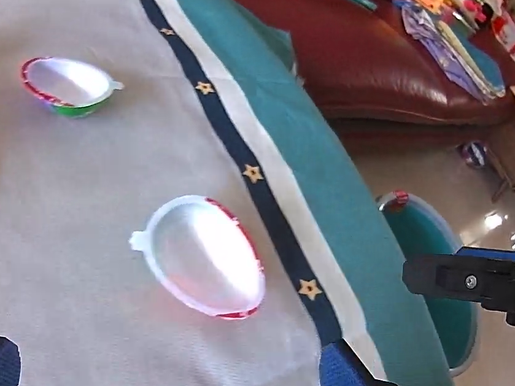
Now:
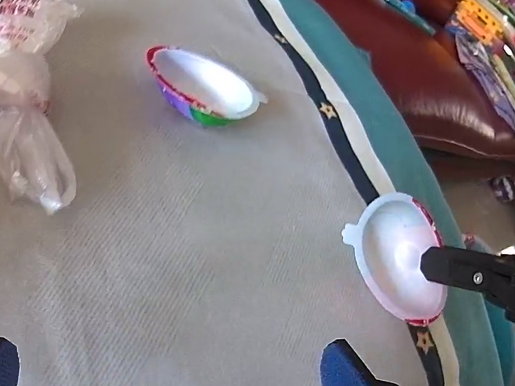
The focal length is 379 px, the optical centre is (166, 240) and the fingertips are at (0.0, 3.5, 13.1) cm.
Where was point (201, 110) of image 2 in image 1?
[57, 104]
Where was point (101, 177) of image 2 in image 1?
out of view
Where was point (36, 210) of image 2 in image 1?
out of view
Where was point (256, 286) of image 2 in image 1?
[106, 244]
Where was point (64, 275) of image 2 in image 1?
out of view
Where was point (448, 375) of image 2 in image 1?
[347, 322]
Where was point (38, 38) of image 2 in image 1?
out of view
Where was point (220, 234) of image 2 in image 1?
[76, 204]
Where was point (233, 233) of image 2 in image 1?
[88, 202]
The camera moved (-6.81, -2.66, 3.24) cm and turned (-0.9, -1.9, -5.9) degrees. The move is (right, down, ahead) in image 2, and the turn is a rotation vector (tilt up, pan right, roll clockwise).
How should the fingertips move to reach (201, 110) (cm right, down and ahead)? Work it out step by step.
In image 1: (57, 104)
Lens distortion: too large to triangulate
Estimated depth ≈ 18.4 cm
Right of the camera ≈ 1.8 cm
Down from the camera ≈ -6.6 cm
From the fingertips = (right, down, depth) − fingertips = (1.8, -6.6, 18.4) − (0.0, 3.5, 13.1) = (1.8, -10.1, 5.3) cm
If I closed now, would that point be between the fingertips? no
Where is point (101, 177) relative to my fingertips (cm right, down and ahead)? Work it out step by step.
In image 1: out of view, so can't triangulate
Estimated depth ≈ 17.6 cm
Right of the camera = (x − centre x) × depth ÷ focal length = (101 − 166) × 17.6 ÷ 379 = -3.0 cm
Down from the camera = (y − centre y) × depth ÷ focal length = (177 − 240) × 17.6 ÷ 379 = -2.9 cm
From the fingertips = (right, down, depth) − fingertips = (-3.0, -2.9, 17.6) − (0.0, 3.5, 13.1) = (-3.0, -6.4, 4.5) cm
If I closed now, would that point be between the fingertips? no
